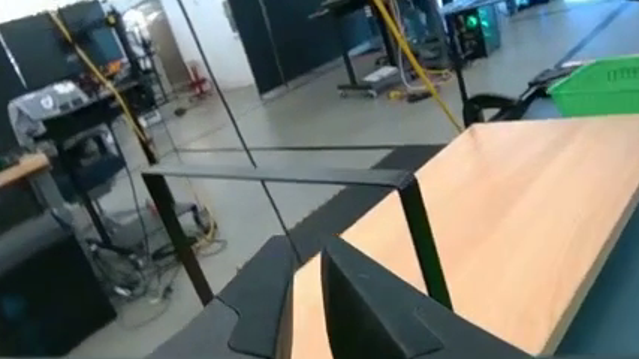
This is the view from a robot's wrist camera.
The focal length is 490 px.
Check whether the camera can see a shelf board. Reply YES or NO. YES
